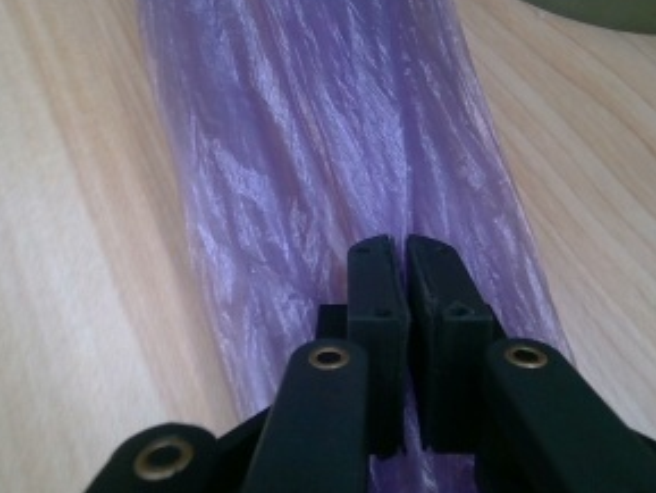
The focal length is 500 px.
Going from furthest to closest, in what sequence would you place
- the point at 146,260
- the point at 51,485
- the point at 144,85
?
the point at 144,85
the point at 146,260
the point at 51,485

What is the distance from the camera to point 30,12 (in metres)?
0.152

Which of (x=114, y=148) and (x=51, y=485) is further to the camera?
(x=114, y=148)

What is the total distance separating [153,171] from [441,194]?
7.3cm

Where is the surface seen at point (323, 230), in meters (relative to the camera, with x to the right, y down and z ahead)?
(-0.001, -0.003, 0.098)

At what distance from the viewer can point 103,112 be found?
13.7 cm

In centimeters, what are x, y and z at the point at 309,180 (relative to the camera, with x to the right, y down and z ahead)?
(-0.4, -1.4, 10.1)

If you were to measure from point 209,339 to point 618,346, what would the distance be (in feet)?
0.304

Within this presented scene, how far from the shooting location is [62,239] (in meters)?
0.120

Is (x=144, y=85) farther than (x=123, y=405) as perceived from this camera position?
Yes

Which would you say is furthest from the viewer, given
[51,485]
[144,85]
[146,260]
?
[144,85]

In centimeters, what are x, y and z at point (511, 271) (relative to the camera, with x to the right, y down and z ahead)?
(3.8, 0.5, 9.9)

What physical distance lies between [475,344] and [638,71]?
13.4 centimetres

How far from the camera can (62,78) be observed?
0.141 meters

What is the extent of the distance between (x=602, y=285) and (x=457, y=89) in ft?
0.206

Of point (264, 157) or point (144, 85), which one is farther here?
point (144, 85)

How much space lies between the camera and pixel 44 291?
11.4cm

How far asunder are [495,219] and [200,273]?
0.063 metres

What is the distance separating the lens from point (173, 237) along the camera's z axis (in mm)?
115

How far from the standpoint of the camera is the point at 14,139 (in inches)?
5.19

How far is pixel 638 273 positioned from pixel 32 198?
152 mm

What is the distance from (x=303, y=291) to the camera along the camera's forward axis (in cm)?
9.4

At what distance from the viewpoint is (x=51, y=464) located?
0.325ft
